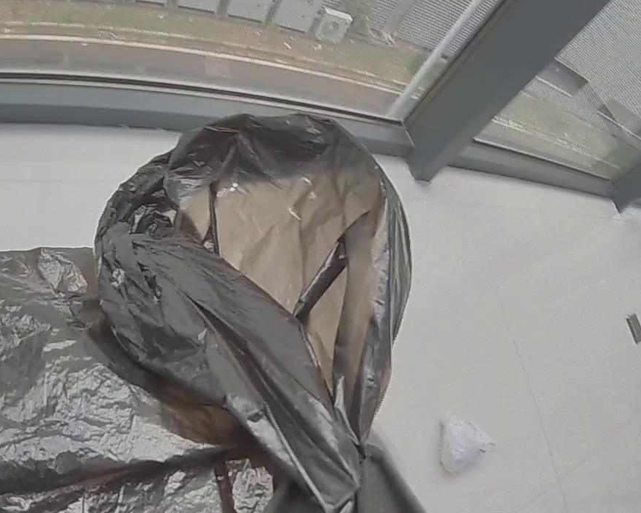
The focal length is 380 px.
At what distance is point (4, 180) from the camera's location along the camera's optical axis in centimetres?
55.3

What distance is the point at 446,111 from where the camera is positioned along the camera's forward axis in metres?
0.880

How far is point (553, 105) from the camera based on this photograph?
40.63 inches

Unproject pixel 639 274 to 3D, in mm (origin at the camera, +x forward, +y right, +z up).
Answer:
(1473, 1508, -92)

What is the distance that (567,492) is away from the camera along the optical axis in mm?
755

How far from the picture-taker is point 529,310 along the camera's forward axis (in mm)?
975

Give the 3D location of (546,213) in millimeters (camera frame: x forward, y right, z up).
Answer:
(1255, 817, 153)

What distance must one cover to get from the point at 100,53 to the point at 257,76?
0.330 meters

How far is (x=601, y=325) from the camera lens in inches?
44.19

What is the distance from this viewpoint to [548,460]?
0.775m

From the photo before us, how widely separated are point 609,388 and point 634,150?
1.079 m

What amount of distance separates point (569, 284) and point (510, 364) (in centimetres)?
48.2

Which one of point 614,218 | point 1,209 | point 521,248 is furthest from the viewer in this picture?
point 614,218

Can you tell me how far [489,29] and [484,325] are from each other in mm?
690

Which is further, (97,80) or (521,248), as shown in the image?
(521,248)

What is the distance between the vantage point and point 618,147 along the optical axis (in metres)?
1.315

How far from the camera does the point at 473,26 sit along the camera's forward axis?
75.1 centimetres

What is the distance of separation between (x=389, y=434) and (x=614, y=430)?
84.3 centimetres

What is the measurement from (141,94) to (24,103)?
0.231 meters

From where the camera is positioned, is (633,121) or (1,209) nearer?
(1,209)

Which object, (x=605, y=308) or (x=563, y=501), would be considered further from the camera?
(x=605, y=308)

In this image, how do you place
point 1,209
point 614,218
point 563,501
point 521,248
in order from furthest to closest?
point 614,218 → point 521,248 → point 563,501 → point 1,209

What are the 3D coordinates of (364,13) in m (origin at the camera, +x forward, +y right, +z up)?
(0.707, 0.088, 0.505)
